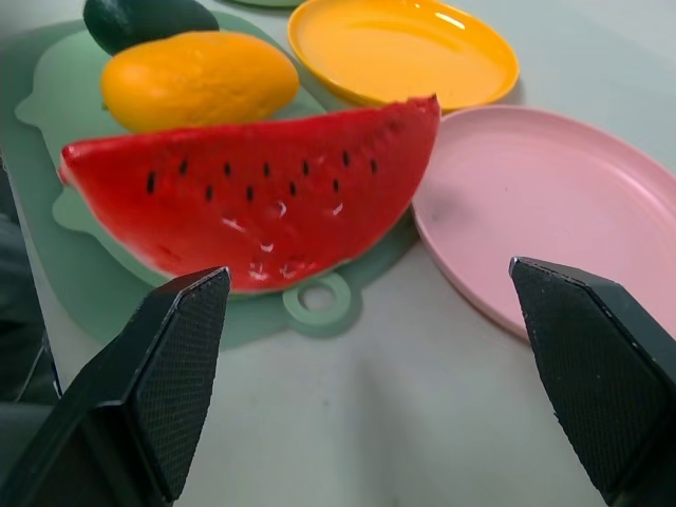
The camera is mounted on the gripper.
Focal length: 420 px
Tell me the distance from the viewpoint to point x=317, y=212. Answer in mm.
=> 182
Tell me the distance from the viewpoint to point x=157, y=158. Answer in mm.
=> 142
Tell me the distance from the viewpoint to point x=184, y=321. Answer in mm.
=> 73
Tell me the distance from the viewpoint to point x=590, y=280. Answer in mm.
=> 77
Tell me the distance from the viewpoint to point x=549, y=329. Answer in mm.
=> 85
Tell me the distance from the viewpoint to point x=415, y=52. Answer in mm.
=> 377
